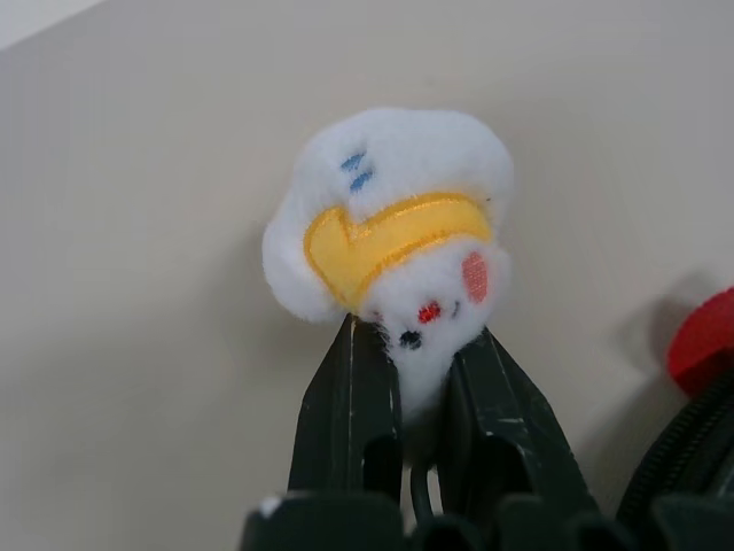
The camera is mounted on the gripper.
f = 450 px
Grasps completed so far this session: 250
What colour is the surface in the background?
Light grey or off-white

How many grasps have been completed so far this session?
So far this session, 250 grasps have been completed.

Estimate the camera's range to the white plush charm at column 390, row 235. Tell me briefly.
Estimated at 2.9 inches.

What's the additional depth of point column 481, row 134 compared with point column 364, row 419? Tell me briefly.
Estimated 0.9 inches.

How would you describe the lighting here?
Soft and rather dim, with faint shadows

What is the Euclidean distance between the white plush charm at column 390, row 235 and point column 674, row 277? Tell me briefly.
approx 3.3 inches

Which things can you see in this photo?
A white plush toy, black gripper jaws, part of a fuzzy red object and a ribbed black object

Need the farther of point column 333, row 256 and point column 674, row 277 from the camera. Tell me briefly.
Point column 674, row 277.

